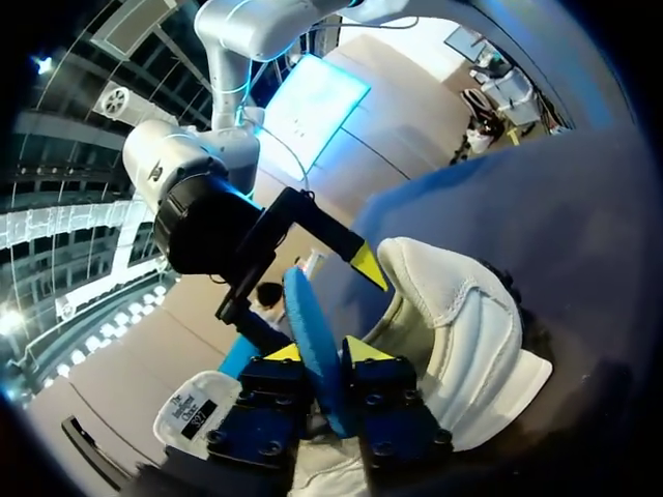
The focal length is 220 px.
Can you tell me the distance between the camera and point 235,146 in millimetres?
268

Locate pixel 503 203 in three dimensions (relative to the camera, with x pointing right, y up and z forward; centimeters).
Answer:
(19.6, 5.6, 18.4)

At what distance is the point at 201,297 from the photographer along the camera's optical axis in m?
2.280

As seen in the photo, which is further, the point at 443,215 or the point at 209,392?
the point at 443,215

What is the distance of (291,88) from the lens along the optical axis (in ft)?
4.722

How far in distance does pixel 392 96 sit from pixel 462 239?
7.656 ft

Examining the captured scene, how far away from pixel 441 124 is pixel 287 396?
2732 millimetres

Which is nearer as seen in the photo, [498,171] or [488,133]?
[498,171]

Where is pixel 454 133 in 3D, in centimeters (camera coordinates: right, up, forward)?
(145.3, 141.0, 197.6)

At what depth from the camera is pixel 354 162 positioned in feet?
6.351

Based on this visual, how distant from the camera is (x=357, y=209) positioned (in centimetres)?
207.8

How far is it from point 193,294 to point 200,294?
9.5cm

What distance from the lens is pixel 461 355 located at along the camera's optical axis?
66mm

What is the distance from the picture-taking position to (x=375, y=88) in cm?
177.6

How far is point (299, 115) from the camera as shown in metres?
1.561

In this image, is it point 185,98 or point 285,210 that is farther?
point 185,98

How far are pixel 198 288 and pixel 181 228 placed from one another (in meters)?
2.719
